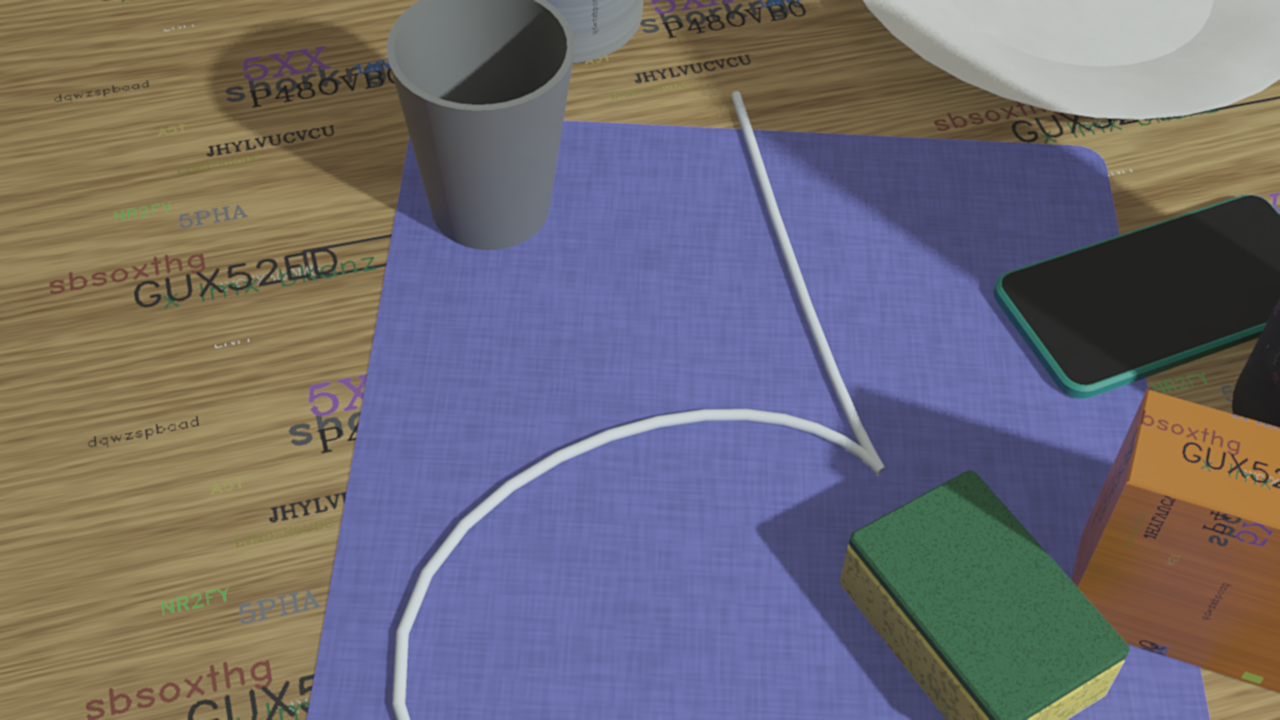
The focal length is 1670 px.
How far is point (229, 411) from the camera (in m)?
0.67
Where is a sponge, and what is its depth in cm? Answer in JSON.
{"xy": [980, 608], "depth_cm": 58.1}
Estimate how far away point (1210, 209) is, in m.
0.74
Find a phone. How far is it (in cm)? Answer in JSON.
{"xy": [1149, 296], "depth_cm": 70.7}
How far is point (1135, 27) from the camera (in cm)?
82.0
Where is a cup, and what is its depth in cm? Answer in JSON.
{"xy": [484, 145], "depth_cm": 66.1}
